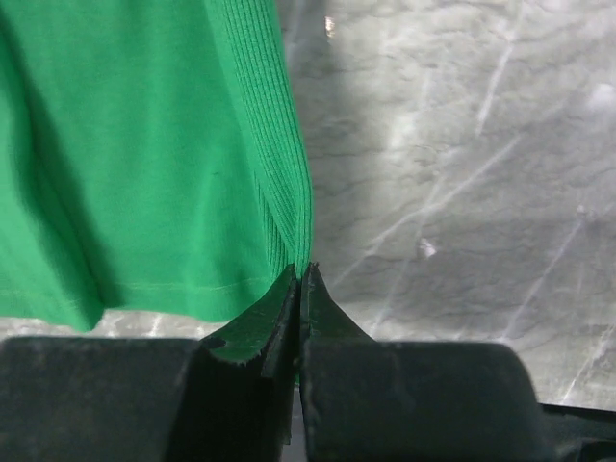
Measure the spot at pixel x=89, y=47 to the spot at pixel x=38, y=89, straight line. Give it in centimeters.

3.1 cm

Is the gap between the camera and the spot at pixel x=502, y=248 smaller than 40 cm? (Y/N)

Y

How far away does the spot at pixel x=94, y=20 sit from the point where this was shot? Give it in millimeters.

147 mm

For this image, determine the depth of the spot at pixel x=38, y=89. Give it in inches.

6.3 in

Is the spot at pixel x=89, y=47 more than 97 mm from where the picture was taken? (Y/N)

Y

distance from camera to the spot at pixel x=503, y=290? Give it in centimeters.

15.6 cm

